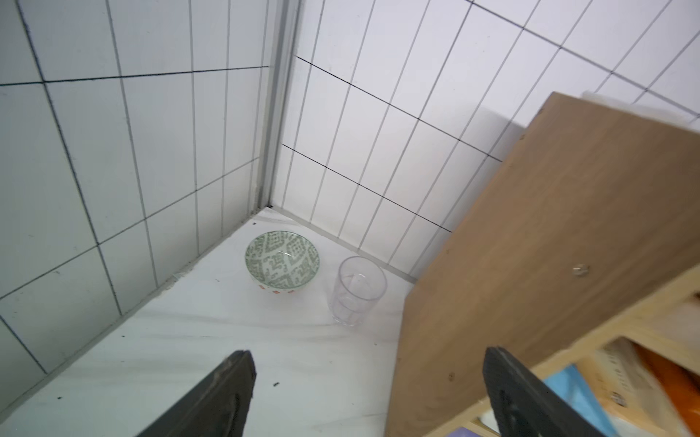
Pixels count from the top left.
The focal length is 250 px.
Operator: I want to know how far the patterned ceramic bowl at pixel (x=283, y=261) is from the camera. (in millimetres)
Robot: around 452 mm
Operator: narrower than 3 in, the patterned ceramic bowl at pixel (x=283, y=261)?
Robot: no
